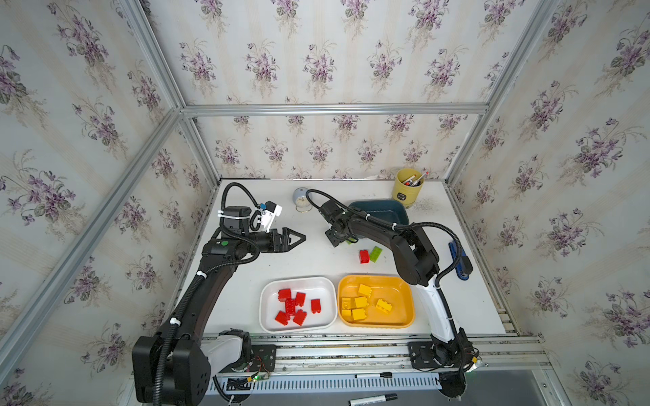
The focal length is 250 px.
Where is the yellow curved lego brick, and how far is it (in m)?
(346, 303), 0.851 m
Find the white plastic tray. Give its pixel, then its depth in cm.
(286, 305), 81.4 cm
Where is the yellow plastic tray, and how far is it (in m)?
(365, 301), 0.829 m
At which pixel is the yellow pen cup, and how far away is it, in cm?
(409, 183), 108.2 cm
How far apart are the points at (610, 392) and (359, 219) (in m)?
0.725
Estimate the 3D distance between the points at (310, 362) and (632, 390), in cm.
75.5
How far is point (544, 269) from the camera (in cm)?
76.8
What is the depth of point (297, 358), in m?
0.756
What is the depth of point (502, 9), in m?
0.775
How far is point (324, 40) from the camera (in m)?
0.857
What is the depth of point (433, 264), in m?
0.603
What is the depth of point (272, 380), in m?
0.706
